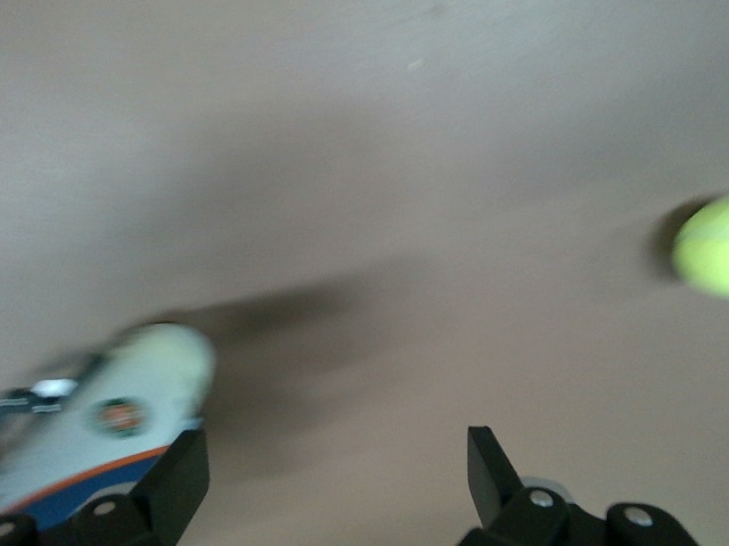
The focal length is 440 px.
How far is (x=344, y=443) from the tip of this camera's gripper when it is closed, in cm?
25.9

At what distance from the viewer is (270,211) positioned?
317mm

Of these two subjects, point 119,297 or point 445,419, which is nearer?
point 119,297

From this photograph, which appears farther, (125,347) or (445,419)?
(445,419)

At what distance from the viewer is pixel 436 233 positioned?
328 millimetres

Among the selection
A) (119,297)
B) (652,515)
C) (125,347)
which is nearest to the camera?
(652,515)

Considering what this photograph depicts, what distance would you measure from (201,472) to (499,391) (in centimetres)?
30.1

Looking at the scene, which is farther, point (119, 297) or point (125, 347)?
point (119, 297)

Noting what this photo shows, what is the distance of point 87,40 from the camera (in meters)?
0.271

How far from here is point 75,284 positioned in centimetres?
33.3

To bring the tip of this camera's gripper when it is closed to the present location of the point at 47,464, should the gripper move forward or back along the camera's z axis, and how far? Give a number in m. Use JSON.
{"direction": "forward", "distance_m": 0.045}

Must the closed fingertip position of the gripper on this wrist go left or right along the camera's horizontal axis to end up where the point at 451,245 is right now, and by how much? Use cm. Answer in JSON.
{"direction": "right", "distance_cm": 7.4}

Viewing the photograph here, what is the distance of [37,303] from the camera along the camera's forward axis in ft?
1.106

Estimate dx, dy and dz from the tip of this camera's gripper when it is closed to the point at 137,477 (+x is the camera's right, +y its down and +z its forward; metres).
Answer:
(-0.116, 0.052, 0.078)

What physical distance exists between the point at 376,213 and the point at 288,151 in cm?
7.5

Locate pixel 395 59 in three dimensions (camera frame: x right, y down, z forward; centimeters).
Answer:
(1.8, -13.8, 28.1)

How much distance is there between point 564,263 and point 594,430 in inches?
7.08

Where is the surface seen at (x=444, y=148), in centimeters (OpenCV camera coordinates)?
(5.3, -8.7, 30.4)

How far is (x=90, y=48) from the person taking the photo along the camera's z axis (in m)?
0.273

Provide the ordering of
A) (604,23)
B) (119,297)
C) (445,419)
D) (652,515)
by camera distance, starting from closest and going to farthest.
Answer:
(652,515), (604,23), (119,297), (445,419)

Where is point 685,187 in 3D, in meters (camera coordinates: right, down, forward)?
(0.234, -0.065, 0.321)

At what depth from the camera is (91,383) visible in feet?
0.867

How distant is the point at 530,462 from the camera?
42.3 centimetres

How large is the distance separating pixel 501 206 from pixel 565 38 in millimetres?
114

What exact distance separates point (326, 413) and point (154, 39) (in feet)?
1.019

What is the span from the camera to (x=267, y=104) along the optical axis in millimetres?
289

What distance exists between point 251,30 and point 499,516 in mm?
289
